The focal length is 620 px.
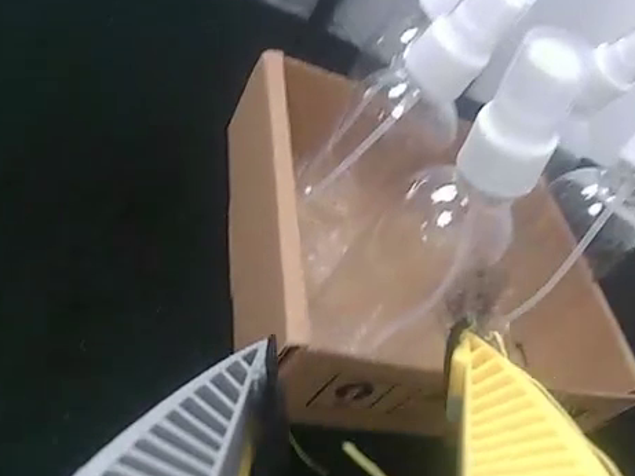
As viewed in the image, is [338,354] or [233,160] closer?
[338,354]

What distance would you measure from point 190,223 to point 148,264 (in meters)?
0.029

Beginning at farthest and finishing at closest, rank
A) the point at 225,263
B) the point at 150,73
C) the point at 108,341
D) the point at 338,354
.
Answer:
1. the point at 150,73
2. the point at 225,263
3. the point at 108,341
4. the point at 338,354

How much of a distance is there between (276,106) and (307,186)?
0.059 meters

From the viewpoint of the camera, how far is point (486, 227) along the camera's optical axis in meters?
0.175

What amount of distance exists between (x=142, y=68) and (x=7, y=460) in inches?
7.64

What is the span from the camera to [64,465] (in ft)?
0.605

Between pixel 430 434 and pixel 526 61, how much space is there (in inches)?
6.30

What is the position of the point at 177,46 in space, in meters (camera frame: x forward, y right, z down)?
(0.331, -0.073, -0.101)

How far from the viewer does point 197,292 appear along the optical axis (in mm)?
241

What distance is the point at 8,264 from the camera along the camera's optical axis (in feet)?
0.703

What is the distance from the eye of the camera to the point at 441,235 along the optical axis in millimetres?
182

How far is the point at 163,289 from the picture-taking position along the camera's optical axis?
0.771ft

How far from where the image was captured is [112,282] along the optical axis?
227 millimetres

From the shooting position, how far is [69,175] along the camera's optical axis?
249mm

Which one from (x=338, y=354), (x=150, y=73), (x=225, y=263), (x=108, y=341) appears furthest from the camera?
(x=150, y=73)

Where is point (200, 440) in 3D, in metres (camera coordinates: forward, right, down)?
(0.098, -0.018, 0.032)

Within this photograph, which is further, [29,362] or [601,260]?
[601,260]

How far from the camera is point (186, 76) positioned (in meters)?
0.319

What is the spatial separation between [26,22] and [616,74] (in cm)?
25.4

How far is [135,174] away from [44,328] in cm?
8.1

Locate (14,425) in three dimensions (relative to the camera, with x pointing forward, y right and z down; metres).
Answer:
(0.185, -0.088, 0.054)

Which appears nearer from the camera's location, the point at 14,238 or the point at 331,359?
the point at 331,359
